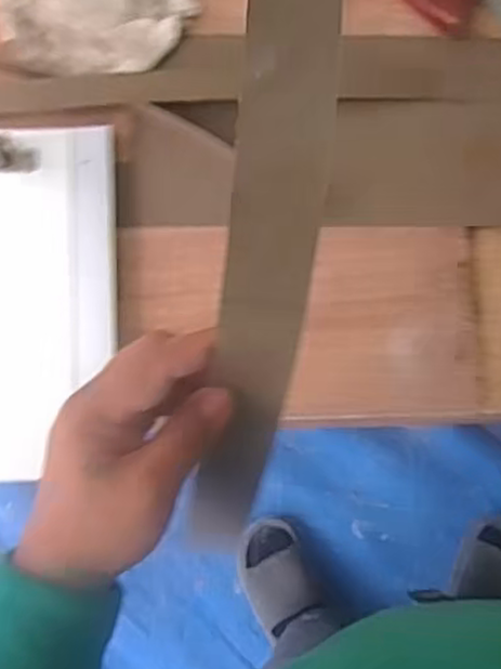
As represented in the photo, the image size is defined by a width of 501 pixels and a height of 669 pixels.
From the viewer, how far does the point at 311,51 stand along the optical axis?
0.34 metres

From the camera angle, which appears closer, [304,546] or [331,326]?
[331,326]

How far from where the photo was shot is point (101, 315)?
0.71m

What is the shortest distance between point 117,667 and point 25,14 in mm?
980

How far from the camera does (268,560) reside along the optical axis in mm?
1264

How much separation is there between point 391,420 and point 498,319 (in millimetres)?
139

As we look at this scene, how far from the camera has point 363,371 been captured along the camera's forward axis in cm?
73.9

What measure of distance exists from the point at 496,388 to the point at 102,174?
16.19 inches

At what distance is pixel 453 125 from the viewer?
0.74m

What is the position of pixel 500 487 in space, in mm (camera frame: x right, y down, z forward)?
(412, 254, 1294)

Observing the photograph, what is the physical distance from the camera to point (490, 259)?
75.7cm

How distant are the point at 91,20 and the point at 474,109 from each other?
36.8 centimetres

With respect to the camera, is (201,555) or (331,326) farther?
(201,555)

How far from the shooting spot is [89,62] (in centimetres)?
75.2

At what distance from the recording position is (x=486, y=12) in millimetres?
755

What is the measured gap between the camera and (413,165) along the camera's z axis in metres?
0.76

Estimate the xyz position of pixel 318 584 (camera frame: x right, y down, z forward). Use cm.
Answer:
(11.2, 40.9, 127.5)

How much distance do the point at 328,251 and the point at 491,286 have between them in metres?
0.16

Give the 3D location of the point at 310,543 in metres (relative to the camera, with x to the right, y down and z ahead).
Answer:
(0.098, 0.346, 1.285)

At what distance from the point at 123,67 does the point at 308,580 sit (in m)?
0.86

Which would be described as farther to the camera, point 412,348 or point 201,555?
point 201,555
